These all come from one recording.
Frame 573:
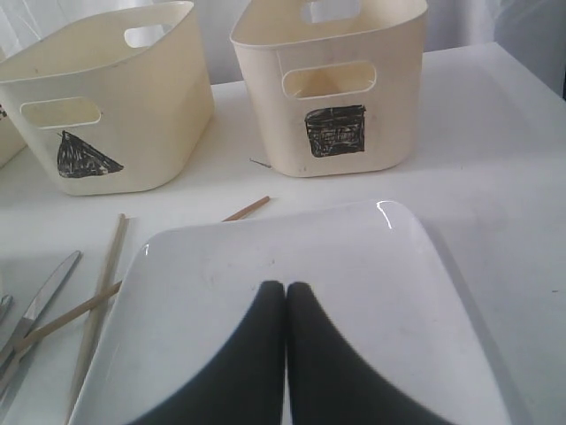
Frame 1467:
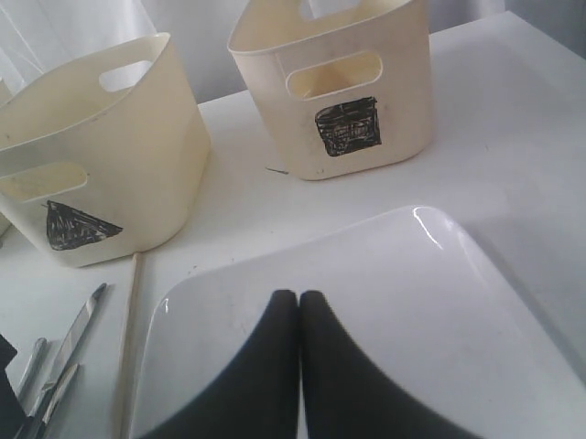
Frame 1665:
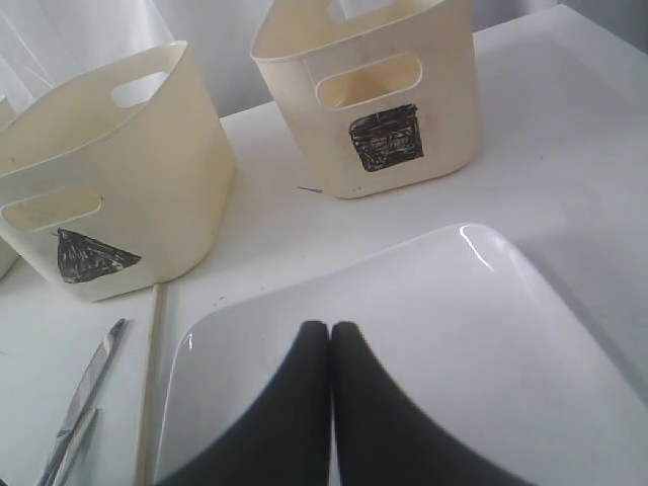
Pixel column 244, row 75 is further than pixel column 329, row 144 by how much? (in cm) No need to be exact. 35
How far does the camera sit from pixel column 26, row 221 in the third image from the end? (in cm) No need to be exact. 47
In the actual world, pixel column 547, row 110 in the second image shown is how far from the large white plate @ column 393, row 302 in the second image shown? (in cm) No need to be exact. 24
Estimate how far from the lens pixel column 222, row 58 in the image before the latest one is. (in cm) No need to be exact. 65
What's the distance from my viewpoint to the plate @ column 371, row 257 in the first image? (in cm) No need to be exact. 31
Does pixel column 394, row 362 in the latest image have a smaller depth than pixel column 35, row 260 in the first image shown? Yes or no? Yes.
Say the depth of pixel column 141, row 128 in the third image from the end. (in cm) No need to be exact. 40
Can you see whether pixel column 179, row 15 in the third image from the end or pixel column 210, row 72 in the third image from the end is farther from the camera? pixel column 210, row 72 in the third image from the end
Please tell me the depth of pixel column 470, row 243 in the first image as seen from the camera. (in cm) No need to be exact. 31
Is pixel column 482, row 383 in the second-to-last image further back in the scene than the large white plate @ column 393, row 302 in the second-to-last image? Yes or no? No.
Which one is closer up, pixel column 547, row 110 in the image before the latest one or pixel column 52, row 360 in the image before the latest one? pixel column 52, row 360 in the image before the latest one
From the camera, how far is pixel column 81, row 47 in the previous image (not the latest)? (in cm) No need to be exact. 62
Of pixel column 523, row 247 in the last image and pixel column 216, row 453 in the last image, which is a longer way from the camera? pixel column 523, row 247 in the last image
